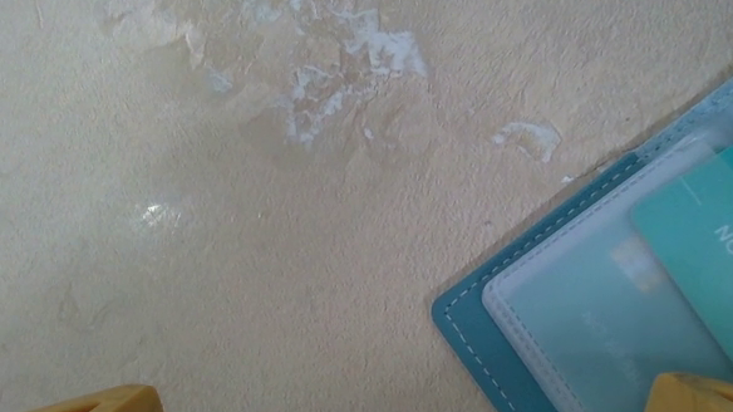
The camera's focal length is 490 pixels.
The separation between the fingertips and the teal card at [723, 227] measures 7.2 centimetres.
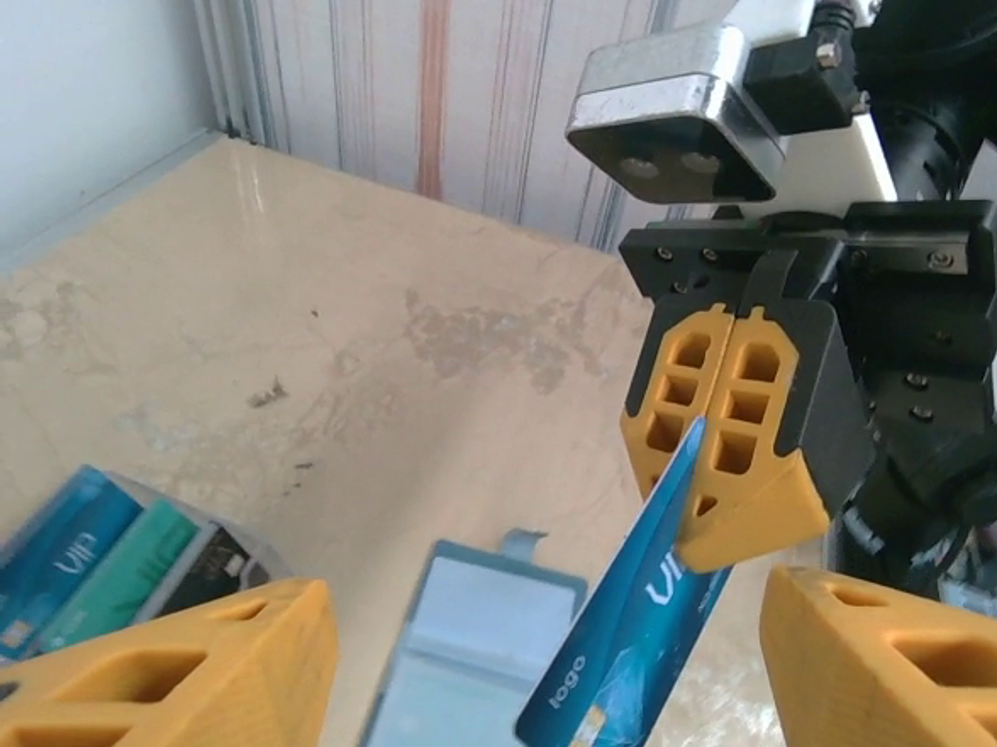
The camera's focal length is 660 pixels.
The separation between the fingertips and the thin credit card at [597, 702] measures 7.4 centimetres.
